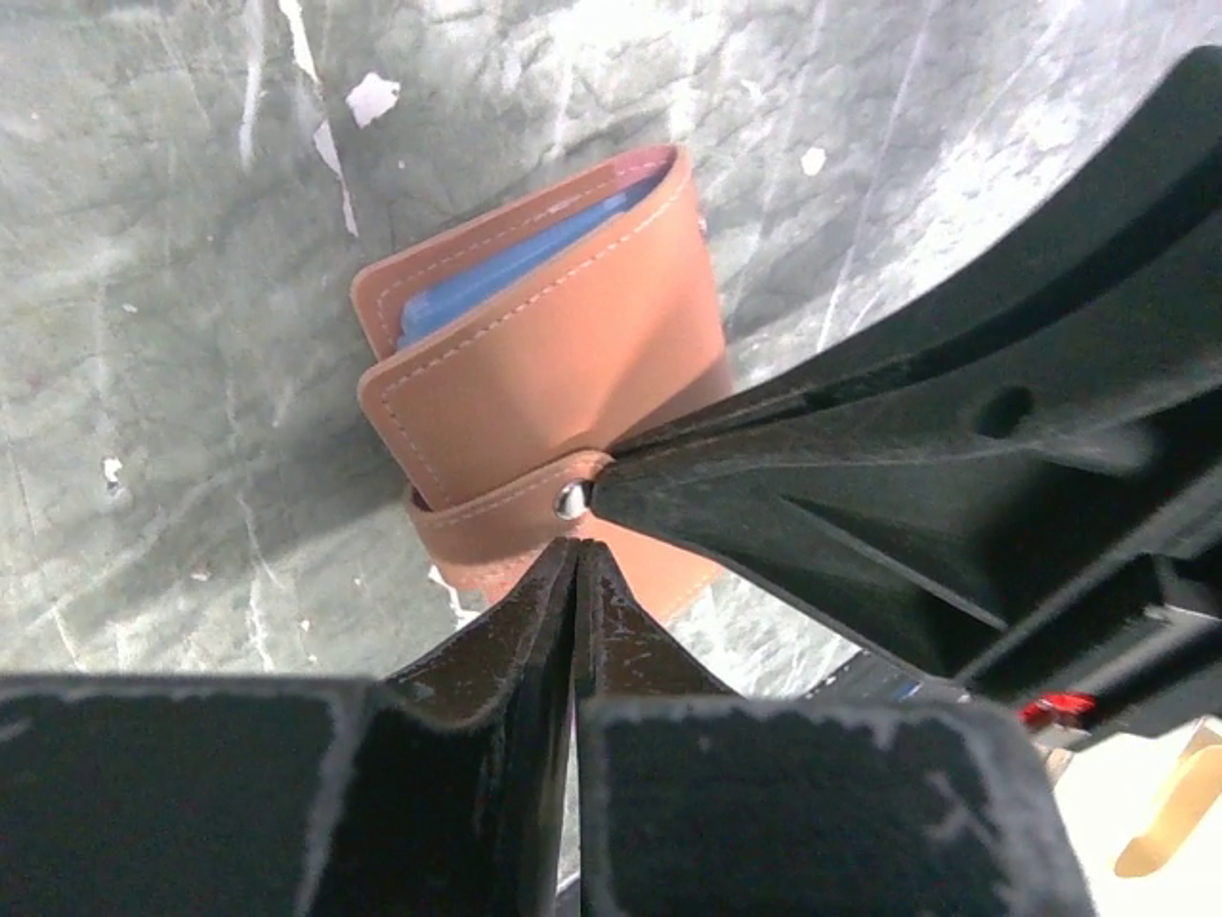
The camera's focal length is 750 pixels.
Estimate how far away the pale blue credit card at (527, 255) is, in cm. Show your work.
Real size ≈ 5.7 cm
Edges: (401, 326), (659, 182)
Apparent size = sqrt((659 - 401)^2 + (326 - 182)^2) = 295 px
Depth = focal length * real size / apparent size = 750 * 5.7 / 295 = 14.5 cm
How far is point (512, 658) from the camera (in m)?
0.09
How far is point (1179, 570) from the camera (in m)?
0.11
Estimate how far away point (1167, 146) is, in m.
0.10
